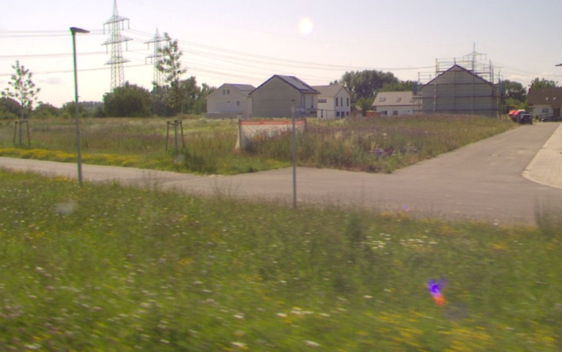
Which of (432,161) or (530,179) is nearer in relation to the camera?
(530,179)

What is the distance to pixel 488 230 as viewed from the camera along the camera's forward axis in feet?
35.5

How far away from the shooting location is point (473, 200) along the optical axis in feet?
52.5

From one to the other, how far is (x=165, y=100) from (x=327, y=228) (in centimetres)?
2004

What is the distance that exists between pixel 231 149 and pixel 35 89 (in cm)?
1579

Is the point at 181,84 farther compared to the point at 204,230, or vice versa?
the point at 181,84

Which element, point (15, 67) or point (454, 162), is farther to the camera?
point (15, 67)

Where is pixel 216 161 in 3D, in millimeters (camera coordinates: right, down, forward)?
(-2606, -587, 25092)

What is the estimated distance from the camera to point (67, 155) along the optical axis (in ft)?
98.3

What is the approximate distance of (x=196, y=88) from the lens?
2860 cm

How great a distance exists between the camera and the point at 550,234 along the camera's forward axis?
10275 mm

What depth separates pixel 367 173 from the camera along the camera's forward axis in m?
23.7

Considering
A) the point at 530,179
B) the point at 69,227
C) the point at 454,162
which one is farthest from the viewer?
the point at 454,162

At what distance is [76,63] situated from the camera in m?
19.7

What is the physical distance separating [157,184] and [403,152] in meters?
16.8

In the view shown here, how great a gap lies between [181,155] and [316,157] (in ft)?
20.3

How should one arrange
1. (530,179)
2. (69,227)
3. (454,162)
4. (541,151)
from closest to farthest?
(69,227)
(530,179)
(454,162)
(541,151)

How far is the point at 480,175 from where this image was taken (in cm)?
2301

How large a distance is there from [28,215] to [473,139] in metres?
38.7

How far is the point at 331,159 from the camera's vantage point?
26.3 m

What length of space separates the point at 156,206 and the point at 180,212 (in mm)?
1111

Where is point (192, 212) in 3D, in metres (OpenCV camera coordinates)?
(-1.58, 0.62, 11.19)

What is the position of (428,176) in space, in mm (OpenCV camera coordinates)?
(5893, 29, 22872)
